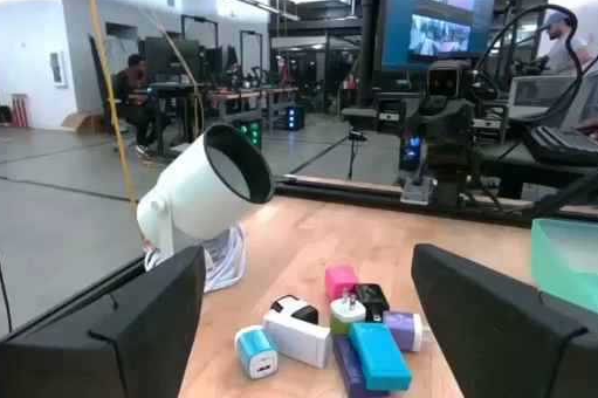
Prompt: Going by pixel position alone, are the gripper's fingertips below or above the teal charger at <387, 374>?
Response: The gripper's fingertips appear above the teal charger at <387, 374> in the image.

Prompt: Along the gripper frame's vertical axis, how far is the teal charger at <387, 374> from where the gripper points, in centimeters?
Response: The gripper should go 18.2 cm down.

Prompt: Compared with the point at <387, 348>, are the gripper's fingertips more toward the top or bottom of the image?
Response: The gripper's fingertips are closer to the top edge than the point at <387, 348>.

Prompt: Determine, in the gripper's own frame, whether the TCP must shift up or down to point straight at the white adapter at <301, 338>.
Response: Go down.

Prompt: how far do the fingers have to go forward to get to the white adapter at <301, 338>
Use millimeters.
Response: 181 mm along the approach axis.

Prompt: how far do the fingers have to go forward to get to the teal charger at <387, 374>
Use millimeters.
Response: 135 mm along the approach axis.

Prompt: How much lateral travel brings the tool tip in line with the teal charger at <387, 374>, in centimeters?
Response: Around 8.1 cm to the right.

